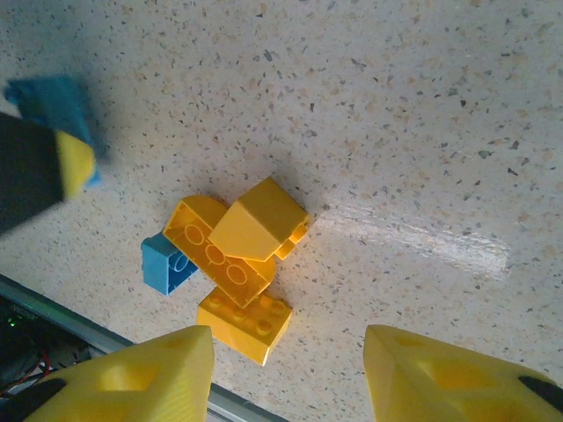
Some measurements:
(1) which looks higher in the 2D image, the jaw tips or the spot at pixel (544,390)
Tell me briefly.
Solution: In the 2D image, the jaw tips appear higher than the spot at pixel (544,390).
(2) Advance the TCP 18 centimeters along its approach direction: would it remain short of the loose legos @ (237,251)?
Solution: No
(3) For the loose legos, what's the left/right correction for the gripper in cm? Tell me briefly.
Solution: It's 2.3 centimeters left.
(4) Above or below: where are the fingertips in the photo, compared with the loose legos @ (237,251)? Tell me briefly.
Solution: The fingertips appear below the loose legos @ (237,251) in the photo.
